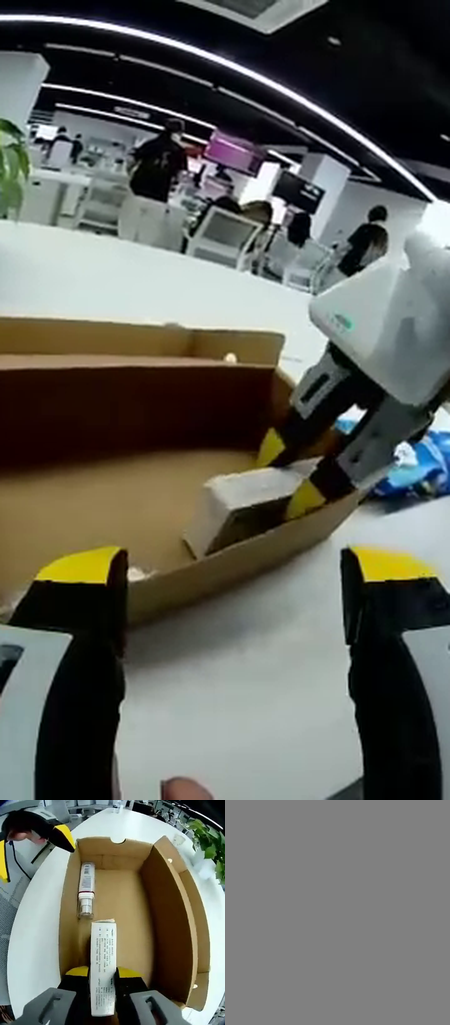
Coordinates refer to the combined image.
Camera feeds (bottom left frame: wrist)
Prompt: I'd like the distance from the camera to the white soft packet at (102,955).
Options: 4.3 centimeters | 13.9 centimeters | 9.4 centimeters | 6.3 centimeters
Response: 9.4 centimeters

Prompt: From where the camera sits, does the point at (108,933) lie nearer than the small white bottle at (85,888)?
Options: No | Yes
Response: Yes

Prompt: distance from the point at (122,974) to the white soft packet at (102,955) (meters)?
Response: 0.028 meters

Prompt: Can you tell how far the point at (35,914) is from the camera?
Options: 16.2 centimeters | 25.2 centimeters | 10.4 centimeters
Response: 16.2 centimeters

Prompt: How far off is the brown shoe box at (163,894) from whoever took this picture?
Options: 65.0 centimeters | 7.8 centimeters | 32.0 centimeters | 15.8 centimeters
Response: 15.8 centimeters

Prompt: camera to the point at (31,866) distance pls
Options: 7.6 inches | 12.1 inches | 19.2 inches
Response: 7.6 inches

